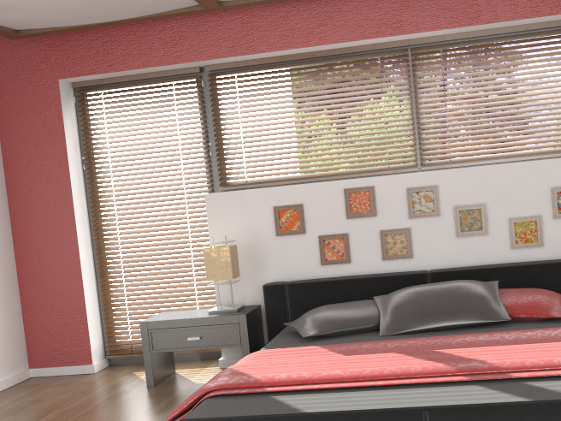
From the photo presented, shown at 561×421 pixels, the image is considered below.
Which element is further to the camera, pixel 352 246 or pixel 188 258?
pixel 188 258

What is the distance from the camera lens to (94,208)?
5651 mm

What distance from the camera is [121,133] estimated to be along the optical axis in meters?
5.67

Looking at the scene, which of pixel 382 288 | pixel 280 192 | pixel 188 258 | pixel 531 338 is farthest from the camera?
pixel 188 258

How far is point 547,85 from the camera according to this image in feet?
16.3

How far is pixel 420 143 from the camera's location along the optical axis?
5.16 m

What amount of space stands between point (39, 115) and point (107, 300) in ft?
4.61

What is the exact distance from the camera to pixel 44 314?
5577 millimetres

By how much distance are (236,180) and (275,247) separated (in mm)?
675

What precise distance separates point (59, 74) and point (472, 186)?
2967 millimetres

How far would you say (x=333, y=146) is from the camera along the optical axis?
5289mm

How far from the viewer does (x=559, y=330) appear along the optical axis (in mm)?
3525

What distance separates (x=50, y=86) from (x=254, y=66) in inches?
57.1

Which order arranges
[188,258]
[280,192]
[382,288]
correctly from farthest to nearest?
[188,258]
[280,192]
[382,288]

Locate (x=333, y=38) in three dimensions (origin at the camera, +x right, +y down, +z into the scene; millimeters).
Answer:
(351, -1133, 5087)

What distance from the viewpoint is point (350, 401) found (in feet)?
9.30

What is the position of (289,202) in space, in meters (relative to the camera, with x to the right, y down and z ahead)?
(0.06, -0.05, 5.07)

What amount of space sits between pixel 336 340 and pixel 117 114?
2.58 metres

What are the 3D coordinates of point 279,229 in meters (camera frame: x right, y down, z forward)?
(-0.01, 0.13, 5.08)

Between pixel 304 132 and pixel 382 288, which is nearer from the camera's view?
pixel 382 288

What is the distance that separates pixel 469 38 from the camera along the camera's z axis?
5101 millimetres

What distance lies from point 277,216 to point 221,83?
3.52 feet

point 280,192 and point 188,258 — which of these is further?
point 188,258
